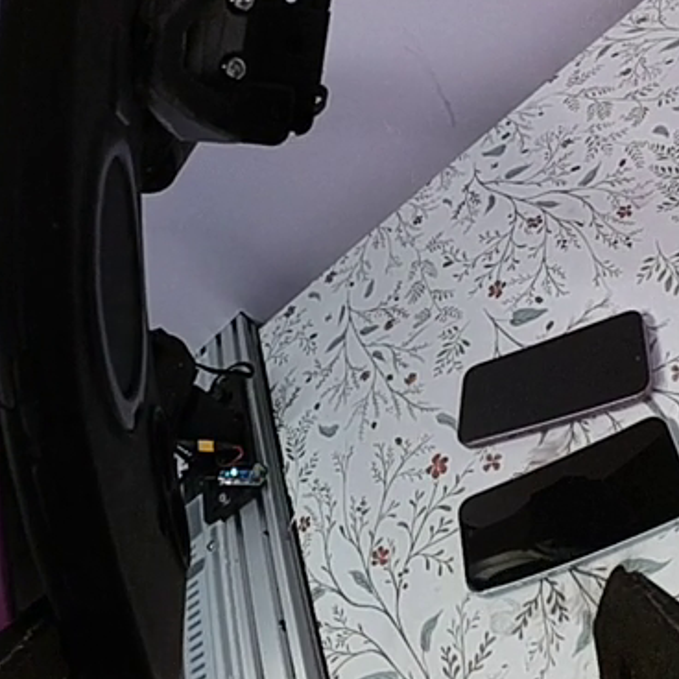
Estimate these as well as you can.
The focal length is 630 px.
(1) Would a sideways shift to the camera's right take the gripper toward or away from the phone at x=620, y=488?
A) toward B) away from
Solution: A)
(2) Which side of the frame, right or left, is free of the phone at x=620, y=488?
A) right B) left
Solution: B)
